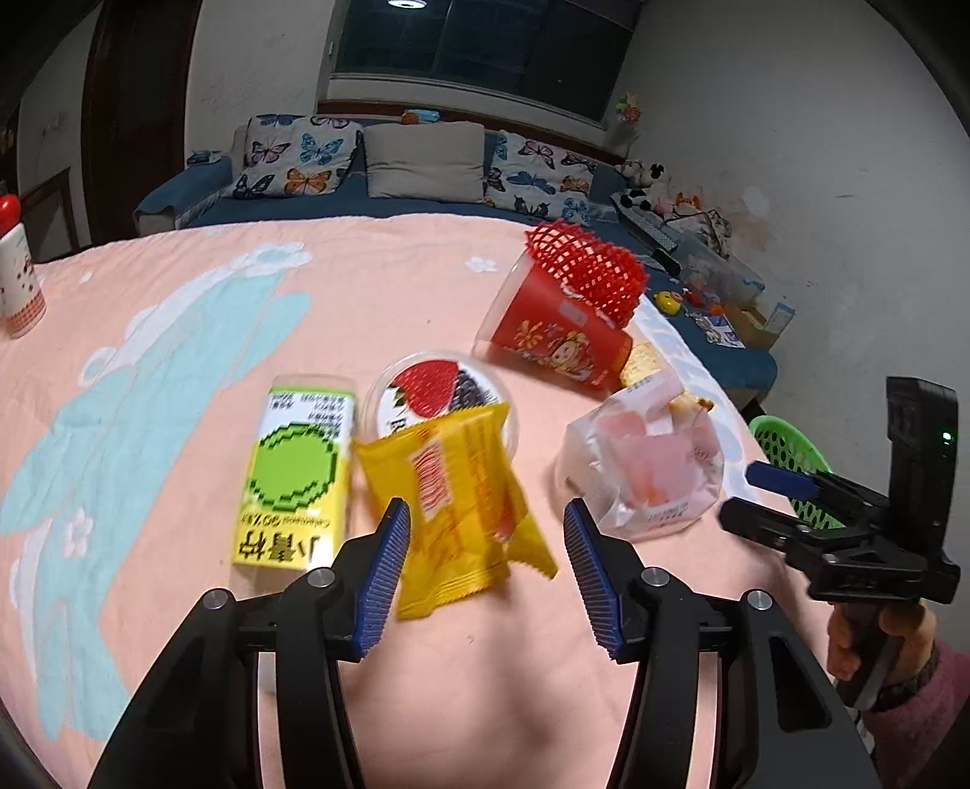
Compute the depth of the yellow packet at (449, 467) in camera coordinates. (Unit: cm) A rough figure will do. around 17 centimeters
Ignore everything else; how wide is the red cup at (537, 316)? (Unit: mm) around 65 millimeters
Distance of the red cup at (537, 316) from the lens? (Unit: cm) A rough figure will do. around 27 centimeters
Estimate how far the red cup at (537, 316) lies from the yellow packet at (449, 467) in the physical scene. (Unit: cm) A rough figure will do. around 15 centimeters
